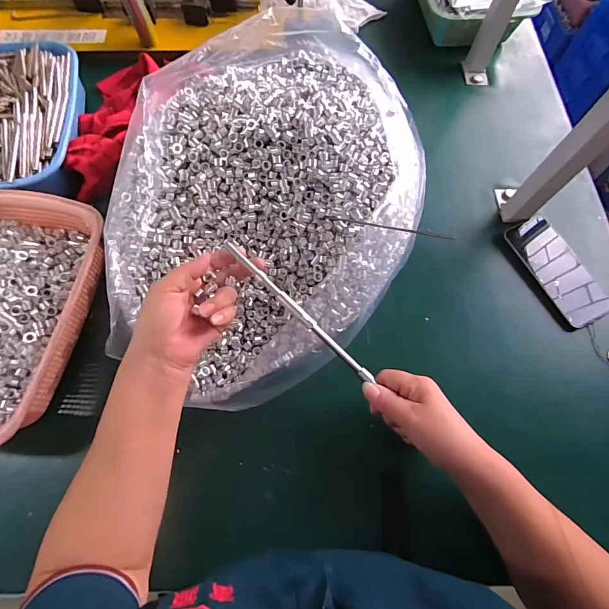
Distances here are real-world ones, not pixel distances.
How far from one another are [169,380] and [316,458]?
0.194 metres

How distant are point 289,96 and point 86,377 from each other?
17.23 inches

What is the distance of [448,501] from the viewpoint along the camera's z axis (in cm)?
41.7

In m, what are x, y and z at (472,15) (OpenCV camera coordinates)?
(0.282, -0.486, 0.564)

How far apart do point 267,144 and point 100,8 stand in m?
0.525

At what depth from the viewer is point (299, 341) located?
448 mm

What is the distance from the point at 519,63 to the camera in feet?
2.055

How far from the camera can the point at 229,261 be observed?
1.344ft

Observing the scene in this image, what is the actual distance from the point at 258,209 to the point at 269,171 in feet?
0.163

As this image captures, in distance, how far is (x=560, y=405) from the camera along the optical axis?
0.451 m

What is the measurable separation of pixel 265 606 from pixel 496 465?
22.9cm

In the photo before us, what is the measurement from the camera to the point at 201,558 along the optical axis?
1.328ft

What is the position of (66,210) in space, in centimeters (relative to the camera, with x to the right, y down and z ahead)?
(-30.7, -12.4, 47.2)

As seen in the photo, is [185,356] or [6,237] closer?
[185,356]

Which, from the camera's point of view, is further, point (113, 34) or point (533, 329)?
point (113, 34)

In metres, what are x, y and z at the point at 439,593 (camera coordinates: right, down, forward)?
(0.103, 0.217, 0.298)

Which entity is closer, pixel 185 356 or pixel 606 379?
pixel 185 356

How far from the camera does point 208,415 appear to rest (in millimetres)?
444

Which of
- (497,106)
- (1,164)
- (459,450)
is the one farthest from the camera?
(497,106)

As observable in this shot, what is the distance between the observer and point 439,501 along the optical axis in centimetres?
42.0

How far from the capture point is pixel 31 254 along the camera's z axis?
46.8 centimetres

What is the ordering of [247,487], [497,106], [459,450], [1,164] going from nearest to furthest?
[459,450] < [247,487] < [1,164] < [497,106]

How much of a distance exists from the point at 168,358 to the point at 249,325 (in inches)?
5.02
